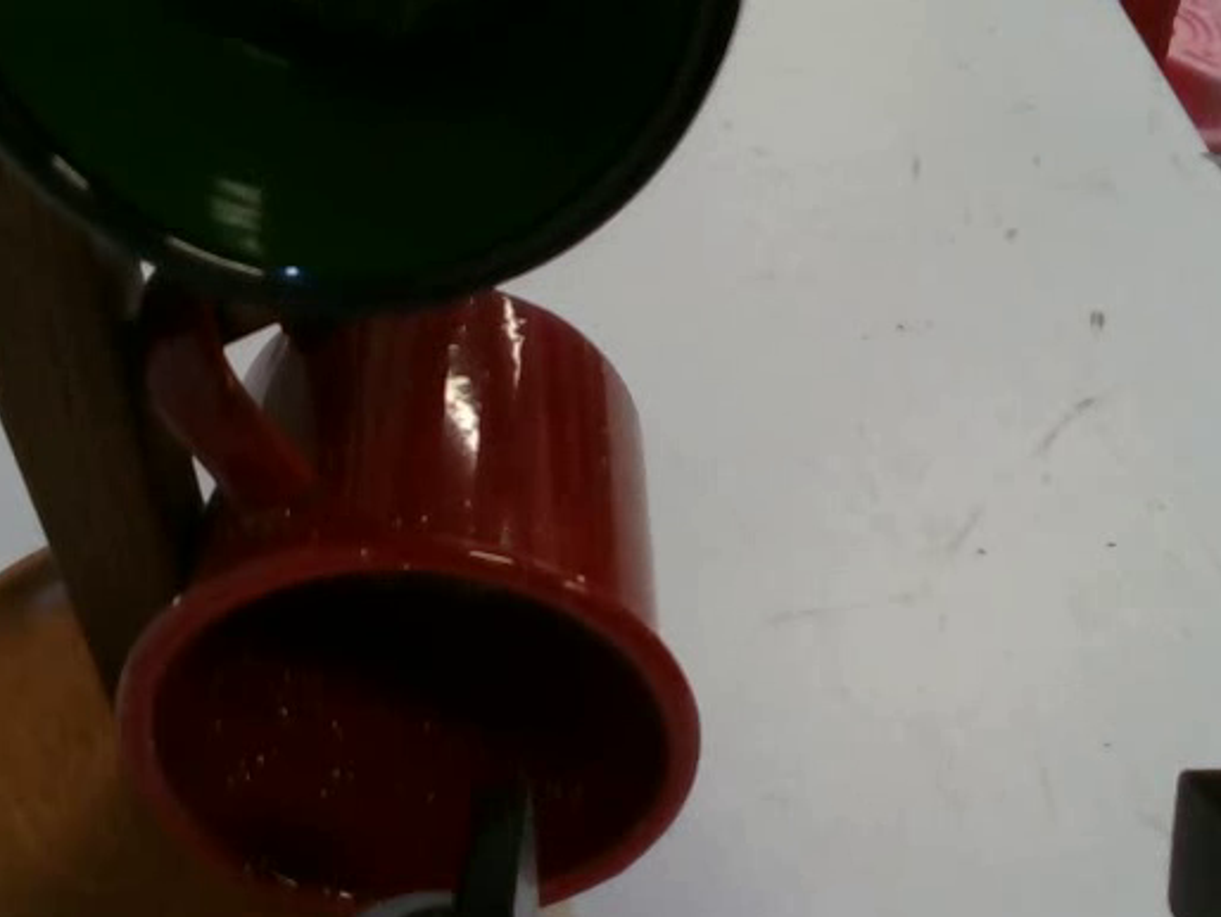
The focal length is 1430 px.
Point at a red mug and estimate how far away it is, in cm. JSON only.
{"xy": [407, 628], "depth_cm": 31.8}
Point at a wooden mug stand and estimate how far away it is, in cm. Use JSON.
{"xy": [27, 884], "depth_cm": 31.4}
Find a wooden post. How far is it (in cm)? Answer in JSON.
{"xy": [48, 298], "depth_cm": 21.8}
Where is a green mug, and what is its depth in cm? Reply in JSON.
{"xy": [338, 155], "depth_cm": 19.1}
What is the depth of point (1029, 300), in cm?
47.1
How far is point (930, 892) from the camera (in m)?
0.330
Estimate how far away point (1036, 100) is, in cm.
54.8
